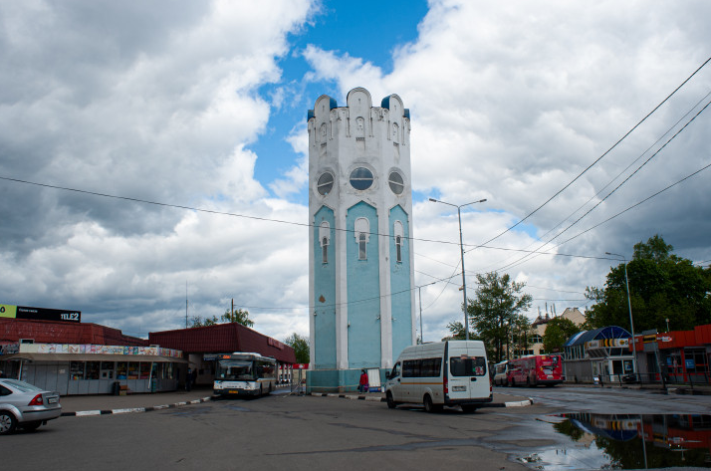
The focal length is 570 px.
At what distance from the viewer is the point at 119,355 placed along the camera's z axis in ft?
122

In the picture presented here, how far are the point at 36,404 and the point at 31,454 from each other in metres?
4.48

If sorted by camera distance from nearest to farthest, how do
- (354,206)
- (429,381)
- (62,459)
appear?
(62,459), (429,381), (354,206)

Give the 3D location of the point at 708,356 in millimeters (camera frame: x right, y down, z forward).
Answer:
(25272, 8683, 40631)

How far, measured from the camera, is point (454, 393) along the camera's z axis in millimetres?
20962

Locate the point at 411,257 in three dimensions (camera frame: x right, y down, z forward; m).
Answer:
(4.42, 1.70, 44.47)

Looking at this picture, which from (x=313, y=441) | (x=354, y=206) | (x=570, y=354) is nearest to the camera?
(x=313, y=441)

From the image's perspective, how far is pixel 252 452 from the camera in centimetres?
1110

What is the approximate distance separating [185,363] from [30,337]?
12742mm

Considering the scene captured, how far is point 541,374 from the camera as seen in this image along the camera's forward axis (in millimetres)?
44977

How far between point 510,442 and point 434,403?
10084 mm

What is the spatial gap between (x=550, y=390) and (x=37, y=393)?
31626 mm

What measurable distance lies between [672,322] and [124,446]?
61.8m

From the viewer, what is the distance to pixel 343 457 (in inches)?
399

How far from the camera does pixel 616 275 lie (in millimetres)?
66889

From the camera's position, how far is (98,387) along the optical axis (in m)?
37.0

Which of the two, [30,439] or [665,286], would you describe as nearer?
[30,439]

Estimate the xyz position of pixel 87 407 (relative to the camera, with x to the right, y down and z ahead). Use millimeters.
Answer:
(-11981, 7680, 25363)

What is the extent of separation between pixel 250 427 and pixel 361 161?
29.4 metres

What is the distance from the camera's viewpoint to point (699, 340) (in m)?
40.1

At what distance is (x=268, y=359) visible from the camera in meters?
40.2

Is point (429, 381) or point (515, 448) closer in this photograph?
point (515, 448)

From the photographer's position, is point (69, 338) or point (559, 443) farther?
point (69, 338)
